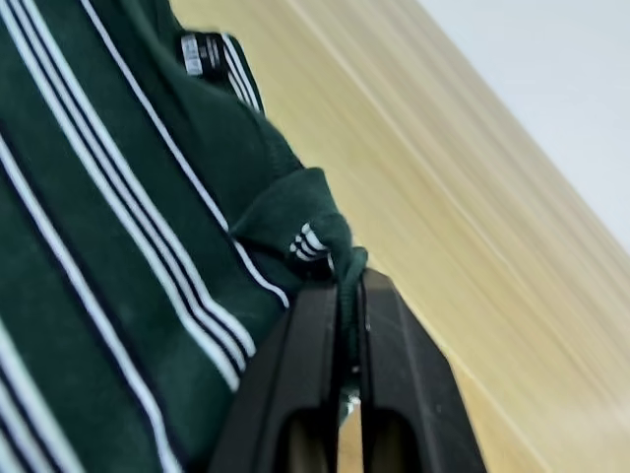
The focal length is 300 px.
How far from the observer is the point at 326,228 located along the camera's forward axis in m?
0.096

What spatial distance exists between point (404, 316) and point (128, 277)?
76 millimetres

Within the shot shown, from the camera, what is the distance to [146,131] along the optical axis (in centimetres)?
10.4

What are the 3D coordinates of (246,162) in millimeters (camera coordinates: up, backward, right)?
(36, -118, -29)

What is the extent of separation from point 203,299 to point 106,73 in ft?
0.285

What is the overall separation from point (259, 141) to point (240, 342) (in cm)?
8.1

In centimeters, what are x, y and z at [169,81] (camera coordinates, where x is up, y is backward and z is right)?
(6.6, -11.4, -5.7)

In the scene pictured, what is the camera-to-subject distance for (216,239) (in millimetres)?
102

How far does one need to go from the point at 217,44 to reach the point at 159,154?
75 mm

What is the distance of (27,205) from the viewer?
3.21 inches

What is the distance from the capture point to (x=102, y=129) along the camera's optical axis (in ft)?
0.320

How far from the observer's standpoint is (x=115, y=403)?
0.073 m

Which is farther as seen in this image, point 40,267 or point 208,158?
point 208,158

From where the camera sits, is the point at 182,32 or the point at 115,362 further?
the point at 182,32

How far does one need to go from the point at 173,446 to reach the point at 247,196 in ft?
0.262

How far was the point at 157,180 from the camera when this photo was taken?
0.327 feet

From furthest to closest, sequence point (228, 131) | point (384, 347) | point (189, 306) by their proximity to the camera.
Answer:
point (228, 131) → point (189, 306) → point (384, 347)

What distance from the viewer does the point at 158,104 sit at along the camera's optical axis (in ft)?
0.360

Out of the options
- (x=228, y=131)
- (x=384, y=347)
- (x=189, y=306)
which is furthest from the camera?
(x=228, y=131)

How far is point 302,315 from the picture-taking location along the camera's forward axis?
0.243 ft

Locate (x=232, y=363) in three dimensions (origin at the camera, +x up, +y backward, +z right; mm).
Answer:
(-30, -82, -24)

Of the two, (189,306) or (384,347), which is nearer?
(384,347)
